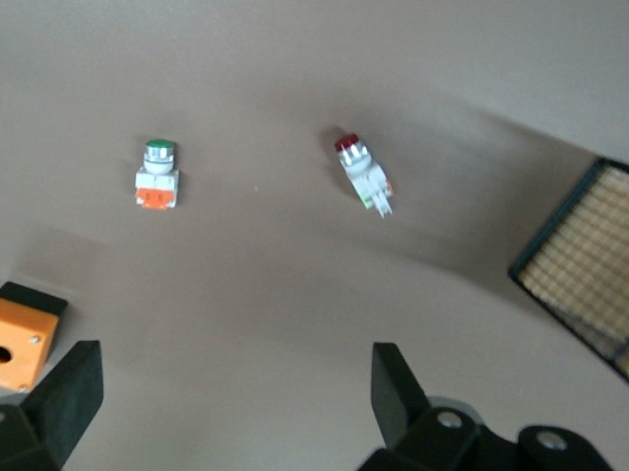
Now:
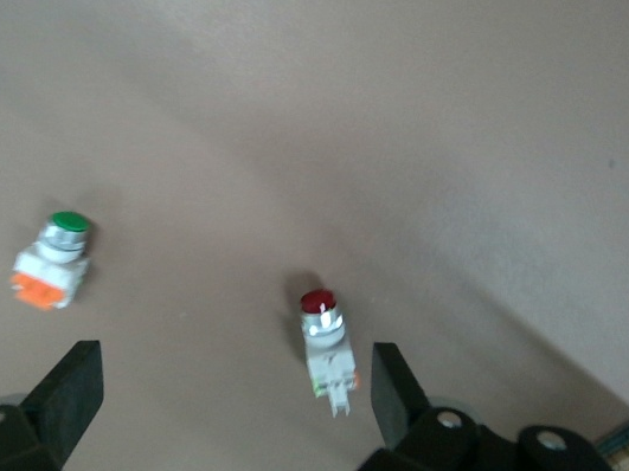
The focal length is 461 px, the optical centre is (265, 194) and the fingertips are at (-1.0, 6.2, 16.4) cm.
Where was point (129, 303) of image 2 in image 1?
[216, 192]
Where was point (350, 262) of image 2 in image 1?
[360, 110]
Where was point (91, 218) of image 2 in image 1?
[171, 139]
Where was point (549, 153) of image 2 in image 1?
out of view
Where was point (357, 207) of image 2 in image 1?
[352, 70]
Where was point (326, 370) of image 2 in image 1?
[367, 185]
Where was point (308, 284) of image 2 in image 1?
[336, 135]
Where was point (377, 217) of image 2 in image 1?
[368, 72]
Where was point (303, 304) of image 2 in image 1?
[337, 148]
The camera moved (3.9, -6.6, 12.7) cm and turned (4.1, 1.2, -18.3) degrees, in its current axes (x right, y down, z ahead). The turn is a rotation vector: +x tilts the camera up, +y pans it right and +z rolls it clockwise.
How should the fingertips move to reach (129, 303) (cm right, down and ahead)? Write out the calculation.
Match in image 1: (216, 192)
Lens distortion: small
With the camera's turn undone = (216, 192) rotated by (-4.1, -1.2, 18.3) degrees = (204, 208)
Parallax in y = 208 - 303 = -95 px
Pixels from centre = 208 - 194 = 14 px
Depth = (focal length * move down - pixels from centre * move ahead) / parallax = (461 * (-6.6) - 14 * 12.7) / (-95) = (-3042.6 - 177.8) / (-95) = -3220.4 / (-95) = 33.9 cm
Right of the camera = (x - centre x) * depth / focal length = (129 - 265) * 33.9 / 461 = -10.0 cm
Down from the camera = (y - centre y) * depth / focal length = (303 - 194) * 33.9 / 461 = 8.0 cm
Offset = (right, down, depth) - fingertips = (-10.0, 8.0, 33.9) - (-1.0, 6.2, 16.4) = (-9.0, 1.8, 17.5) cm
Between the fingers? no
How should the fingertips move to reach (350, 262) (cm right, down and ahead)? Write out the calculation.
Match in image 1: (360, 110)
Lens distortion: small
With the camera's turn undone = (360, 110) rotated by (-4.1, -1.2, 18.3) degrees = (365, 175)
Parallax in y = 175 - 262 = -87 px
Pixels from centre = 175 - 194 = -19 px
Depth = (focal length * move down - pixels from centre * move ahead) / parallax = (461 * (-6.6) - (-19) * 12.7) / (-87) = (-3042.6 - (-241.3)) / (-87) = -2801.3 / (-87) = 32.2 cm
Right of the camera = (x - centre x) * depth / focal length = (350 - 265) * 32.2 / 461 = 5.9 cm
Down from the camera = (y - centre y) * depth / focal length = (262 - 194) * 32.2 / 461 = 4.7 cm
Offset = (right, down, depth) - fingertips = (5.9, 4.7, 32.2) - (-1.0, 6.2, 16.4) = (6.9, -1.5, 15.8) cm
Between the fingers? no
